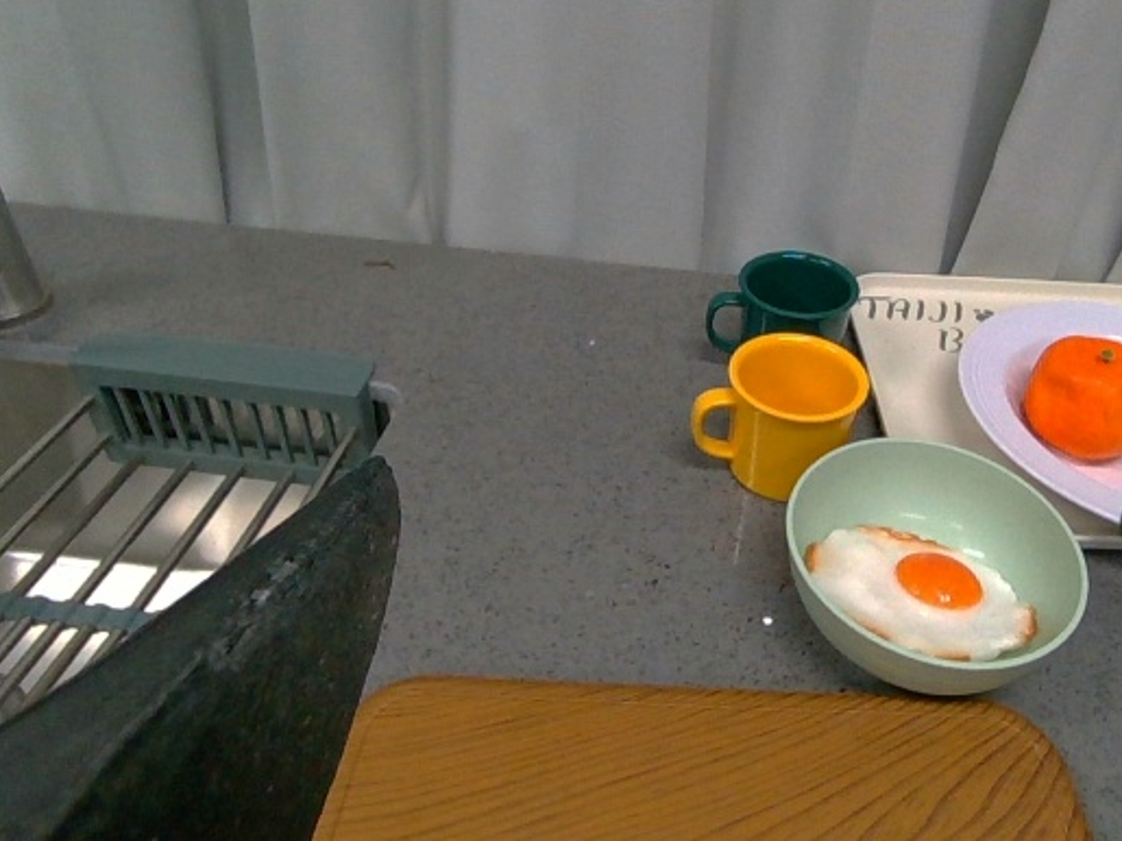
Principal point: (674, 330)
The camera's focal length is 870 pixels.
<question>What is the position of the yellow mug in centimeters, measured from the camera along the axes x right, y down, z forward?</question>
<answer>(5.9, 5.3, 45.6)</answer>
